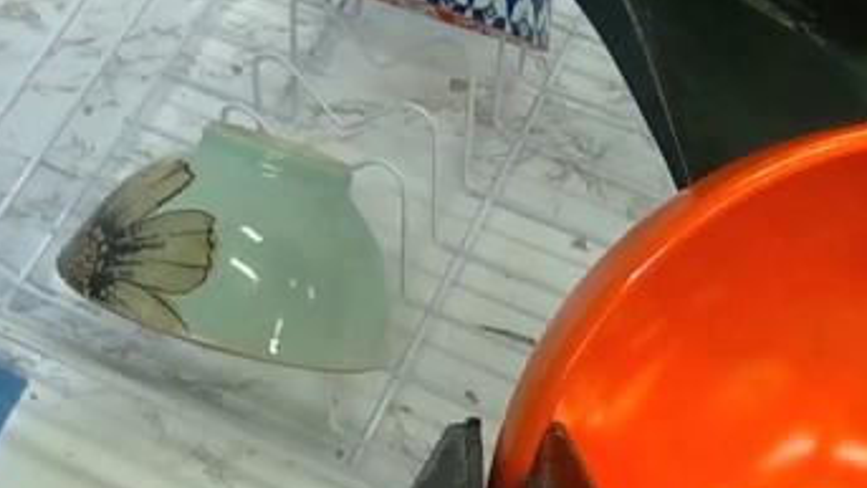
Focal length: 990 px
In which direction, right or left, would the dish rack at (142, 21) travel across the frame if it were brought toward the middle?

right

With x growing to the right, is centre_x minus the glossy red round bowl at (827, 380)'s x less than zero?

yes

Would tapping the glossy red round bowl at (827, 380) from the left move it closer to the middle of the image?

no

To slide the dish rack at (142, 21) away from the centre of the photo, which side of it should I push, left or right?

right

